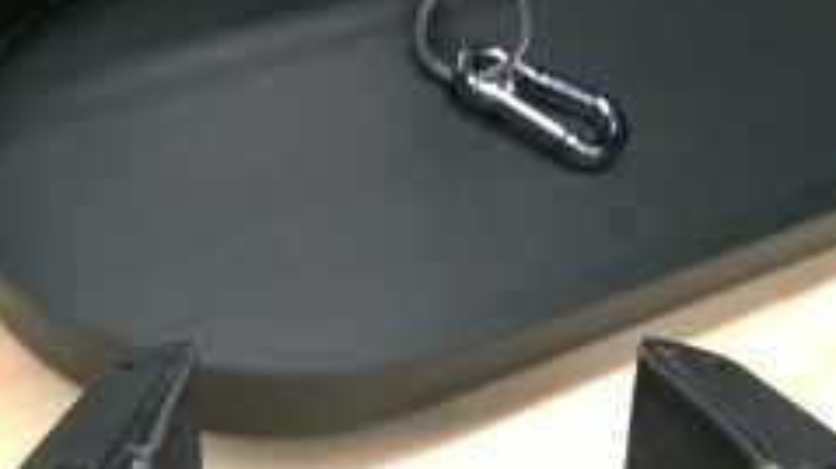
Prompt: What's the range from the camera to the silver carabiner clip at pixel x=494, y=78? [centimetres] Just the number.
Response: 19.9

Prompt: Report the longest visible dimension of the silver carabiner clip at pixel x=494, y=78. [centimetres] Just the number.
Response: 4.8

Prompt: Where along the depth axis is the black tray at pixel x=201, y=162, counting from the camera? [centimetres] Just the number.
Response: 18.2

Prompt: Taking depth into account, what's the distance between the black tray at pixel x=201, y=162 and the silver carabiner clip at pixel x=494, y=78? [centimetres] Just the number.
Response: 8.0

